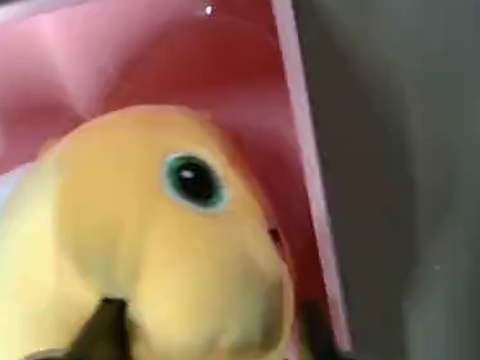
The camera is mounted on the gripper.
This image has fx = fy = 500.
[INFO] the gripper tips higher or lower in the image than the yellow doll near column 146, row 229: Lower
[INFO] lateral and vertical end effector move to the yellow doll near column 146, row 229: Left 0.016 m, up 0.035 m
